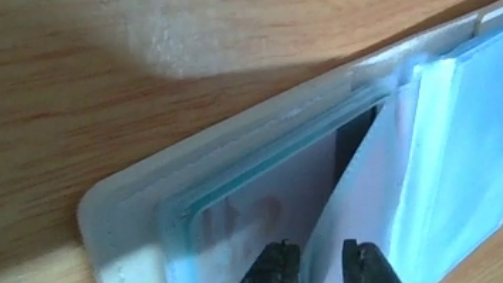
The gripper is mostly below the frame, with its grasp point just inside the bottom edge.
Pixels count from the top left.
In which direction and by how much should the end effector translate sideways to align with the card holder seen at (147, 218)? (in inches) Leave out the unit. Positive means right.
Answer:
-1.1
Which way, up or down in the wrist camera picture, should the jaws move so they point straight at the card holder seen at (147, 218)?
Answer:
up
